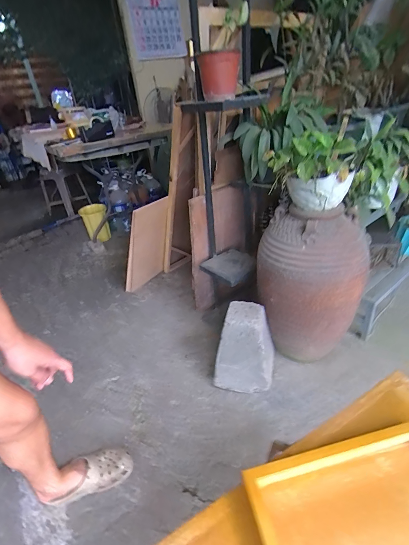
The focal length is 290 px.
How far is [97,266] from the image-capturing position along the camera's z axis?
2042 millimetres

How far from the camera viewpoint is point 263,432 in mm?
953

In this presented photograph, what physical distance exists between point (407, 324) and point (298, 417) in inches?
26.93

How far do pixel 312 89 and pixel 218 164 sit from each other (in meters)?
0.455

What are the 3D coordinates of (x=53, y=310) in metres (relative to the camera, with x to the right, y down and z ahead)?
(-0.837, 0.214, 1.613)

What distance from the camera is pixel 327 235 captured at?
34.36 inches

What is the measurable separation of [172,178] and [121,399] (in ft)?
3.256

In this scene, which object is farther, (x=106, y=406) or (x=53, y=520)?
(x=106, y=406)

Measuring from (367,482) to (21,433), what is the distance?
25.32 inches

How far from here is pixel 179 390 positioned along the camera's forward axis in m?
1.121

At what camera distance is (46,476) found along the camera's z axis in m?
0.741

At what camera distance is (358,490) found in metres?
0.434

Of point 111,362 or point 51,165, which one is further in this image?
point 51,165

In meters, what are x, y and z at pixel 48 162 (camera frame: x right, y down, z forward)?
(-1.036, -0.733, 1.931)

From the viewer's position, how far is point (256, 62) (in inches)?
51.45

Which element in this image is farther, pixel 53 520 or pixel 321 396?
pixel 321 396

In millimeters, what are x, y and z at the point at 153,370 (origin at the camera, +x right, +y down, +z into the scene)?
(-212, 410, 1215)

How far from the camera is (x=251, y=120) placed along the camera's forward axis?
3.285 feet

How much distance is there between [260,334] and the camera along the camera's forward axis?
973 millimetres

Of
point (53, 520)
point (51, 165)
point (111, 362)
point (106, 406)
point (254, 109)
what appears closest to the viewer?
point (53, 520)

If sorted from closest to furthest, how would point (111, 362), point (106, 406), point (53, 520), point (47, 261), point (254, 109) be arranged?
point (53, 520) → point (254, 109) → point (106, 406) → point (111, 362) → point (47, 261)

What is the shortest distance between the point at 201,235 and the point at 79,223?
161.3cm

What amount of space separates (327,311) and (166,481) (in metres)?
0.719
